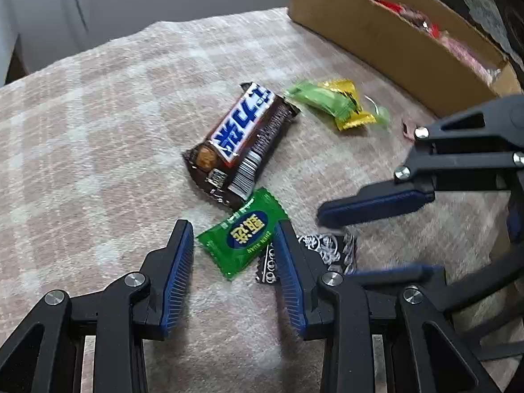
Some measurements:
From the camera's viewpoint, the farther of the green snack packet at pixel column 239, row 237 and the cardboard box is the cardboard box.
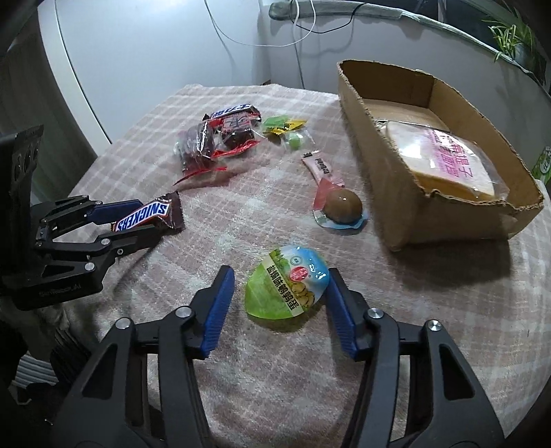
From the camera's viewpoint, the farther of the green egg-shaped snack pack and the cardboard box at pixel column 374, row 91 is the cardboard box.
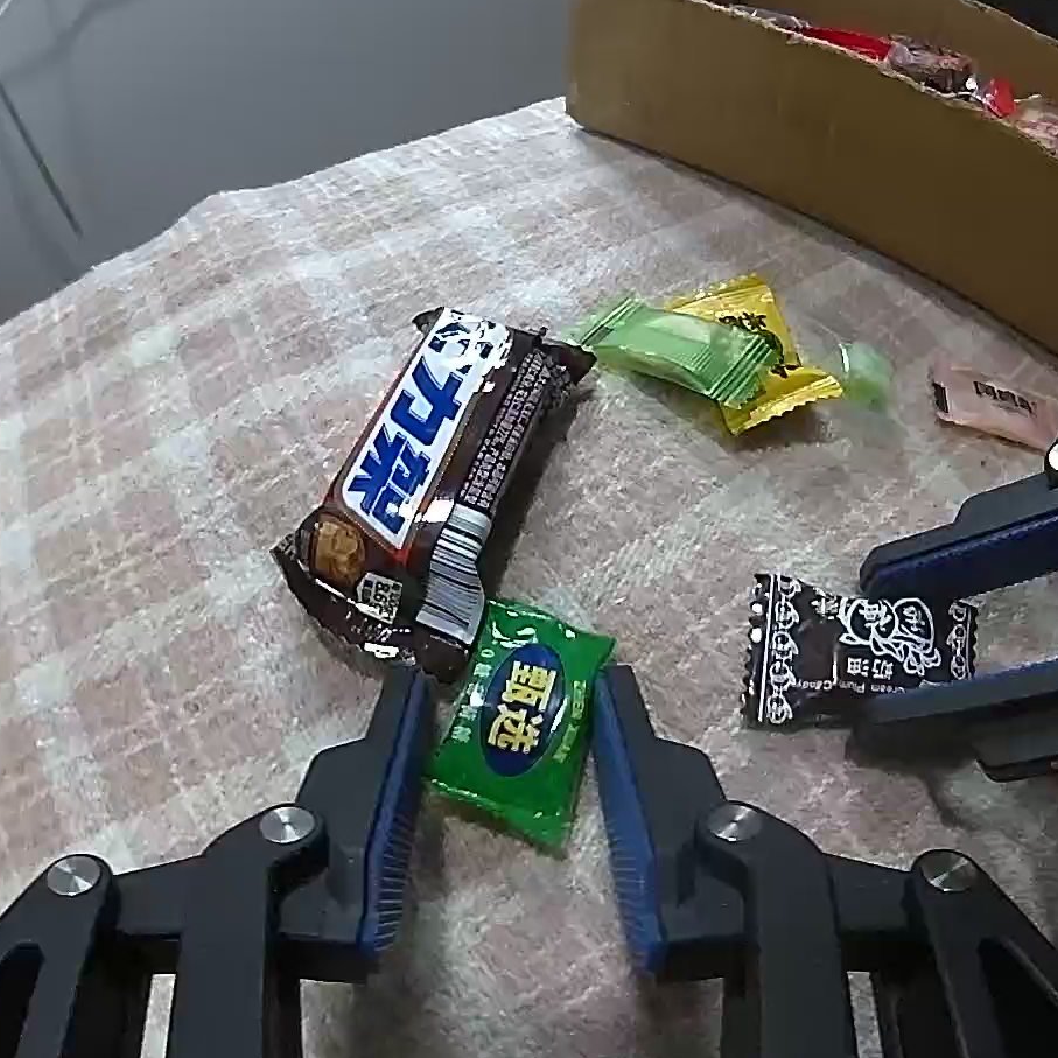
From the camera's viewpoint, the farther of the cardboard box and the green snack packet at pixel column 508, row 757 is the cardboard box.
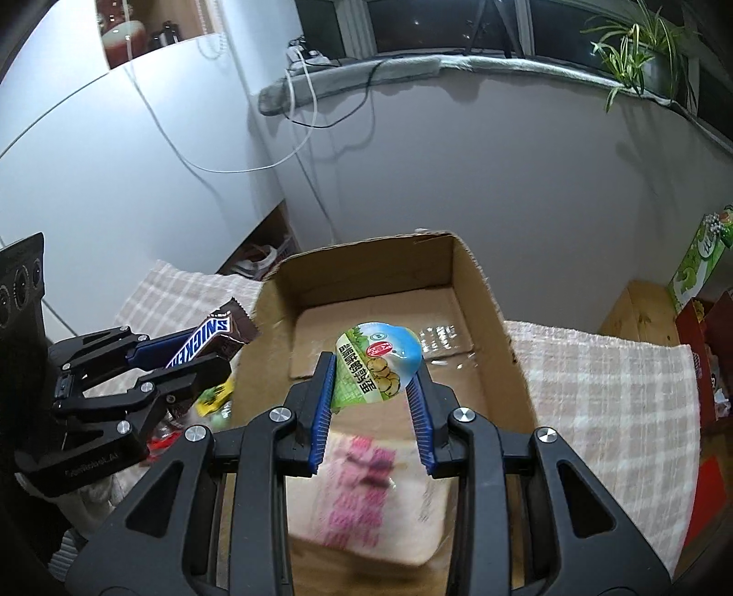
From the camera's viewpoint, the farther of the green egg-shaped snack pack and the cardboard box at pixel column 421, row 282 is the cardboard box.
